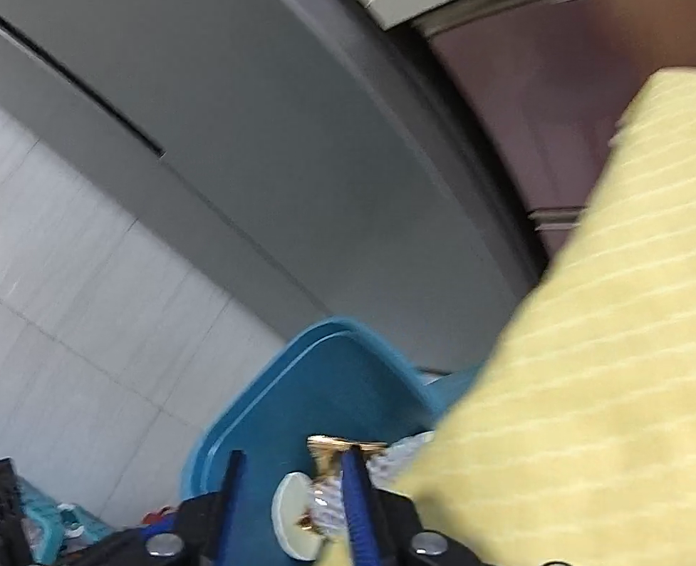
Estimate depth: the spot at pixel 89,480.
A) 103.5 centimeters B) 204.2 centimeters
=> A)
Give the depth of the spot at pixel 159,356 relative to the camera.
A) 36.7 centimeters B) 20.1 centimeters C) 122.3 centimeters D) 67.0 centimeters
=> C)
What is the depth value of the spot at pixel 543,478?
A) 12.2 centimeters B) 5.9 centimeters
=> A)
